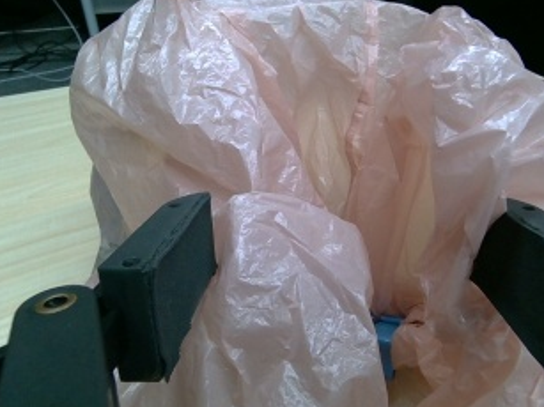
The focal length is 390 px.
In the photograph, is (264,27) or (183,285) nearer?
(183,285)

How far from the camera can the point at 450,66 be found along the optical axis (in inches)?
3.77

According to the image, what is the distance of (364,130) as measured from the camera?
0.191 m

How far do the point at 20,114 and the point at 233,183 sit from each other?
378 millimetres

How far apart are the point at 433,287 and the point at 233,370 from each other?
0.183 feet

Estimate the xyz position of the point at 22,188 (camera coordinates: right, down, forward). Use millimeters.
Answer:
(-193, -12, 318)

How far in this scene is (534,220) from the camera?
0.260 ft

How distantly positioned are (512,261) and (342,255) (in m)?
0.038

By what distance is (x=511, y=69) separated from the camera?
0.096 meters

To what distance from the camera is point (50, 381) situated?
0.050 metres

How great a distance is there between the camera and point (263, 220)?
95 mm

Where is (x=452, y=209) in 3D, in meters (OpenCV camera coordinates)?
(0.044, 0.002, 0.090)

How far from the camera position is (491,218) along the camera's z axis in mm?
87

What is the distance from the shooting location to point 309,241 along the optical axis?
0.306 ft

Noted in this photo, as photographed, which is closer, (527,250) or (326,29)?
(527,250)

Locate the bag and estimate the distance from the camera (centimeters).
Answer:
(318, 165), 19.7 centimeters

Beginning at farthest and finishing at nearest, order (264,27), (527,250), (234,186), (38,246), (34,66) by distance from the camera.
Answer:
(34,66) > (38,246) > (264,27) > (234,186) > (527,250)

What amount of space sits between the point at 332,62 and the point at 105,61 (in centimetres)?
10.7
